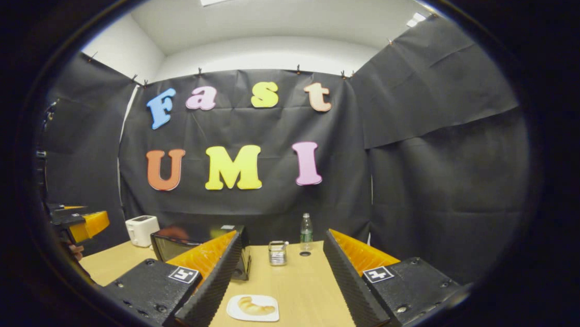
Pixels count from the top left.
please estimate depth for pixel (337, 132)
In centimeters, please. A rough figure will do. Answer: about 115 cm
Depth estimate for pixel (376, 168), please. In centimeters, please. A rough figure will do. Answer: about 100 cm
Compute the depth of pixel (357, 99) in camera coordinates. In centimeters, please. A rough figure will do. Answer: about 122 cm
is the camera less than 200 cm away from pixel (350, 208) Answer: yes
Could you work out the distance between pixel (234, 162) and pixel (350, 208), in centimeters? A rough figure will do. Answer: about 82 cm
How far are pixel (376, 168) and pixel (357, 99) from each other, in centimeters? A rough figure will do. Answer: about 68 cm
